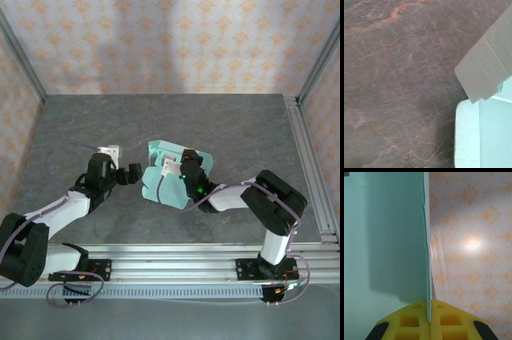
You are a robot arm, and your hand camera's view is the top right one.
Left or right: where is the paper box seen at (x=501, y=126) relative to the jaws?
right
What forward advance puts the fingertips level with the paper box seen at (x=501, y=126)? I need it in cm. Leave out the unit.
9.9
